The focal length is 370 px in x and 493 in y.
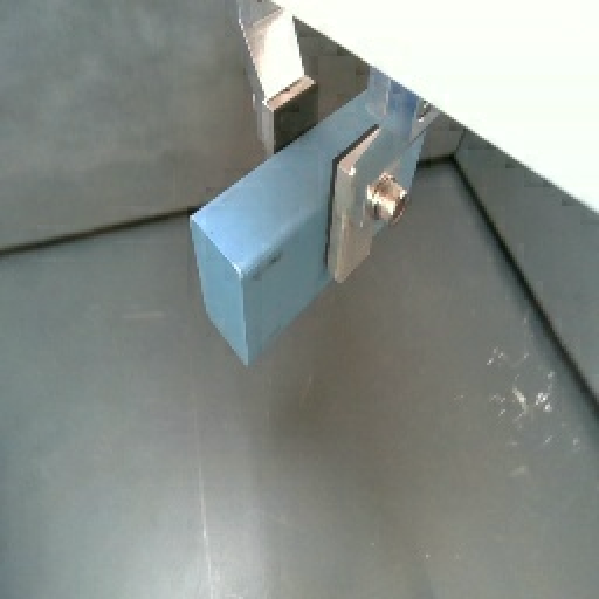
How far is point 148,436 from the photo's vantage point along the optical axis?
22.5 centimetres

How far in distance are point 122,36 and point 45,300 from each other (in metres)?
0.16

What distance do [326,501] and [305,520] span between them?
0.047 ft

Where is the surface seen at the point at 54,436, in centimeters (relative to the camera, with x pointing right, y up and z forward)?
(-14.7, -6.2, 22.4)

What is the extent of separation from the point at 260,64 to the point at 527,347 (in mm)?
234

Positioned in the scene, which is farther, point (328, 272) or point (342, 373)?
point (342, 373)

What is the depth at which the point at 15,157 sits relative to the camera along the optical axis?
0.893ft

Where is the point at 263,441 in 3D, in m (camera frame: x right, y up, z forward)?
(-0.018, -0.064, 0.225)

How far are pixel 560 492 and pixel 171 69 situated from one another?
1.112ft

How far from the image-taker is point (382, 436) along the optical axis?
227 millimetres

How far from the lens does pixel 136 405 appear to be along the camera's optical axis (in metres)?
0.23

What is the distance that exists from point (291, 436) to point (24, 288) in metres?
0.22

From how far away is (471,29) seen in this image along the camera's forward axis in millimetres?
61

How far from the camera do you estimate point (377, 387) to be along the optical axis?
0.24 m

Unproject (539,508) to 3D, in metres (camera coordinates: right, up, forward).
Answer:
(0.142, -0.089, 0.209)

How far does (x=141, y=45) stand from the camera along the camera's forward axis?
0.27m

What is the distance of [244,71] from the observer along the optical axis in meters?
0.29

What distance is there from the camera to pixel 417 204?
318 mm

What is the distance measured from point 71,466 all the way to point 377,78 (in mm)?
228

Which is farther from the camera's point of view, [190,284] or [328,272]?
[190,284]

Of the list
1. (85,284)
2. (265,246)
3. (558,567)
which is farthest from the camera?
(85,284)

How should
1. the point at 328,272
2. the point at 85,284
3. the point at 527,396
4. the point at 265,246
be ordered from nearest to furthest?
1. the point at 265,246
2. the point at 328,272
3. the point at 527,396
4. the point at 85,284

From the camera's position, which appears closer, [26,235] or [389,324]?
[389,324]
